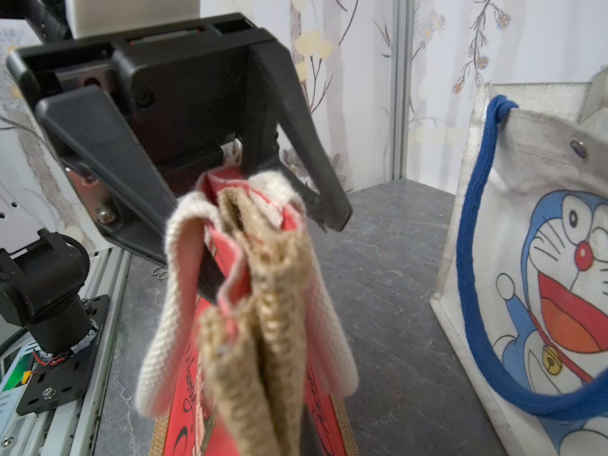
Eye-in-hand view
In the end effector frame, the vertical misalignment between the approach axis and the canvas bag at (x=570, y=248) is 7mm up.
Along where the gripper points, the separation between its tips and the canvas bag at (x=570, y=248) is 110mm.
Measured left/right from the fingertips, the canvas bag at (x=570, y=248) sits 184mm right.
